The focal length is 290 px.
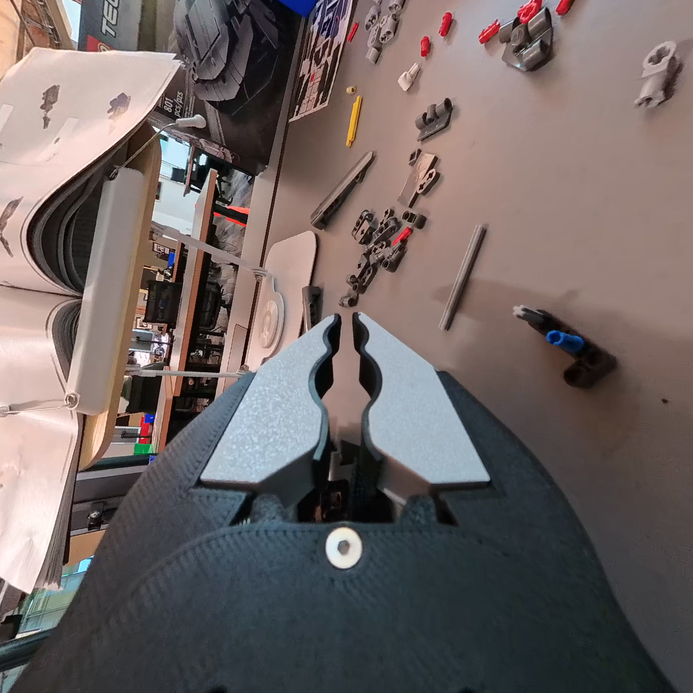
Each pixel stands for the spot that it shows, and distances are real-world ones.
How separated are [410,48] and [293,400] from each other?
0.935 ft

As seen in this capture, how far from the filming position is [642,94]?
0.323ft

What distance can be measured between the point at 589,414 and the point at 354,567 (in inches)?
4.06

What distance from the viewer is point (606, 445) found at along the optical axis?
99 millimetres

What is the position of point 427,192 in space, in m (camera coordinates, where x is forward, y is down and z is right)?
(0.186, -0.098, 0.052)

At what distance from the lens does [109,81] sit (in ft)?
0.88

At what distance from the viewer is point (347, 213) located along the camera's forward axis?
0.878 ft

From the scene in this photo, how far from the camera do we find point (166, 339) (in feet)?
11.61

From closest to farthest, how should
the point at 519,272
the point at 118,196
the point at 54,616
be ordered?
the point at 519,272 < the point at 118,196 < the point at 54,616

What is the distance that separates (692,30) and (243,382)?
185 millimetres

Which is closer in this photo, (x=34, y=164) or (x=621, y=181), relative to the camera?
(x=621, y=181)

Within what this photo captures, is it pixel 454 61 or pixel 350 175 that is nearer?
pixel 454 61

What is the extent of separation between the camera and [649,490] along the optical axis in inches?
3.52

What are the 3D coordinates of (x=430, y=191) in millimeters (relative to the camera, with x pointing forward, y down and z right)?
(184, -98, 53)

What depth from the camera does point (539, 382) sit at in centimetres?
11.9

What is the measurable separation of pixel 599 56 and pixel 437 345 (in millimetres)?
135

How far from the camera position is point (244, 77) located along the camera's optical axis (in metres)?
0.47

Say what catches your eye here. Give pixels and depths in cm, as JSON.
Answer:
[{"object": "grey axle", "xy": [463, 277], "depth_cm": 15.1}, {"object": "blue pin", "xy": [574, 348], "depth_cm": 10.1}, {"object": "grey table", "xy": [525, 210], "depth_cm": 13.3}, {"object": "small grey connector", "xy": [348, 299], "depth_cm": 23.0}, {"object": "open booklet", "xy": [56, 150], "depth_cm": 25.5}, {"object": "dark beam", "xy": [311, 304], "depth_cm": 28.3}]
